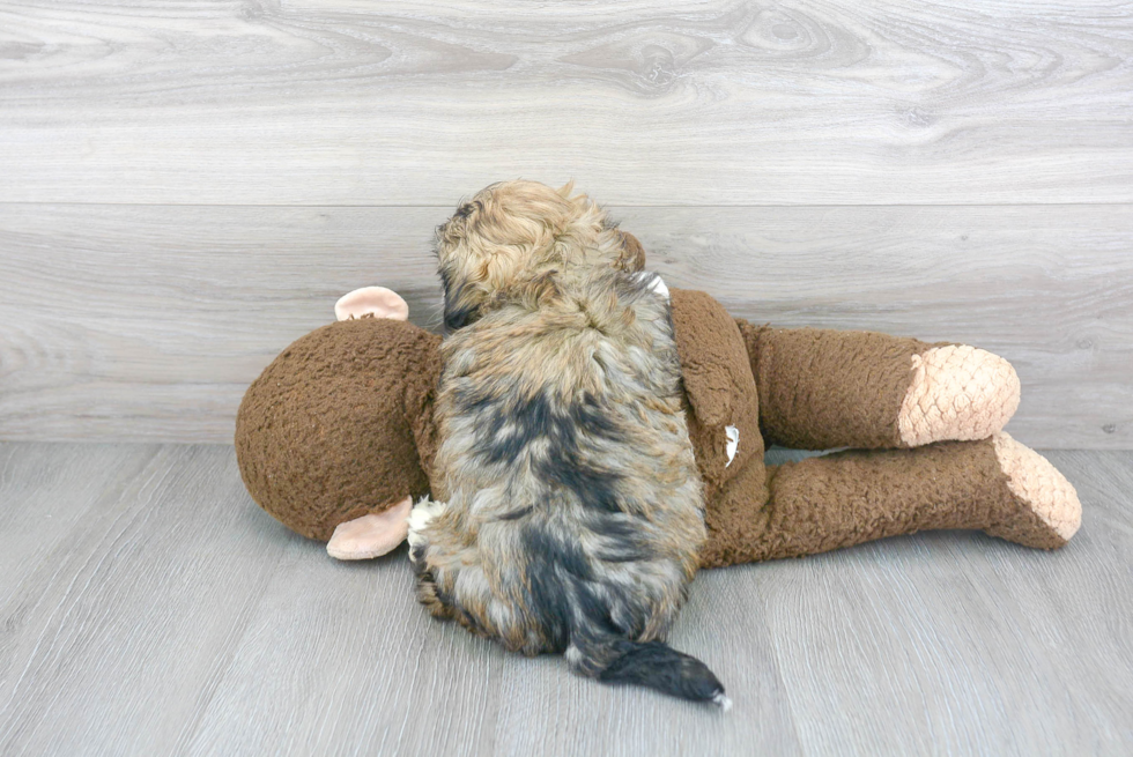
**Question:** Depth to the fluffy puppy @ x=562, y=445, please.
**Answer:** approx. 0.560 m

**Question:** How far away from the viewer does the stuffed animal @ x=739, y=403 sit?
**Answer:** approx. 0.644 m

**Question:** will need to grip the stuffed animal @ x=739, y=403, how wide is it
**Answer:** approx. 0.155 m

**Question:** In the real world, how wide is the fluffy puppy @ x=562, y=445?
**Answer:** approx. 0.125 m

